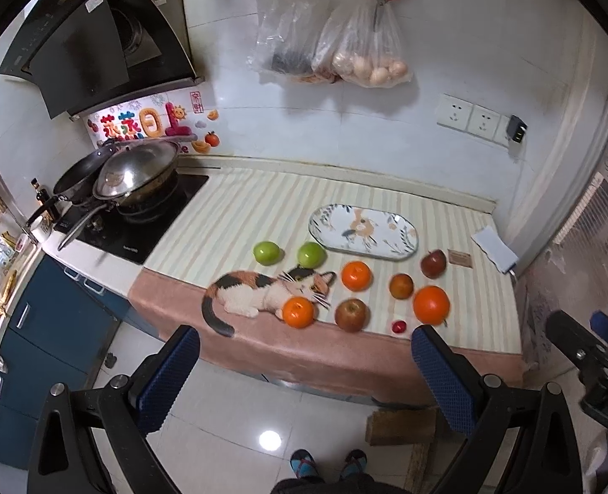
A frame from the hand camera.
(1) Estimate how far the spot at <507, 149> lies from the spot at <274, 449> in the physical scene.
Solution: Around 57.6in
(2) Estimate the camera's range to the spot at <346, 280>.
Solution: Around 21.0in
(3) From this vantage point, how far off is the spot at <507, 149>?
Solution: Around 21.2in
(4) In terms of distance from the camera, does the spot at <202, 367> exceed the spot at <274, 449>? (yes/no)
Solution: Yes
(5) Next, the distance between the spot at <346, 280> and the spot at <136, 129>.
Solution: Around 40.2in
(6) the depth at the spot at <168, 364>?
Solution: Around 3.2in
